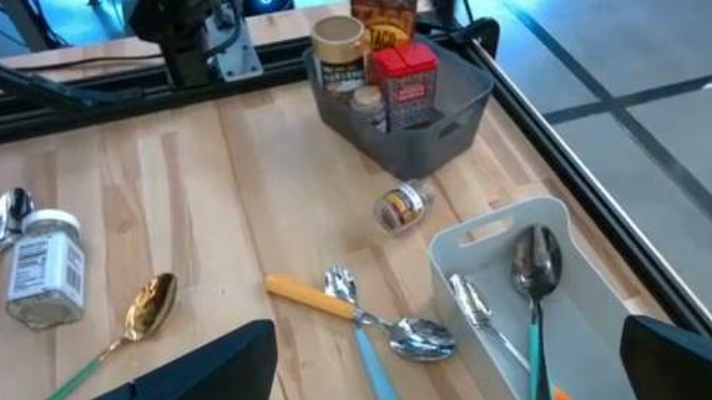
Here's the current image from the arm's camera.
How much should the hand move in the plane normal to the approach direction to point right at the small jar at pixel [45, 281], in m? 0.329 meters to the left, then 0.103 meters down
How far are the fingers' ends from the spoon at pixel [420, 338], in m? around 0.312 meters
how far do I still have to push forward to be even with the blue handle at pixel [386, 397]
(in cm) around 23.3 centimeters
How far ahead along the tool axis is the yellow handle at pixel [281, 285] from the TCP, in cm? around 31.9 centimeters
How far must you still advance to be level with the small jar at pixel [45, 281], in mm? around 280 millimeters
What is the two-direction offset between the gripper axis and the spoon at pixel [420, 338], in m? 0.008 meters to the left, then 0.153 meters down
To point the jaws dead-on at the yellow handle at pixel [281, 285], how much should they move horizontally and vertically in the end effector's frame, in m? 0.138 meters to the left, then 0.123 meters down
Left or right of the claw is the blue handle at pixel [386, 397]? left
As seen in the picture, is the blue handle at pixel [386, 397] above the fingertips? no
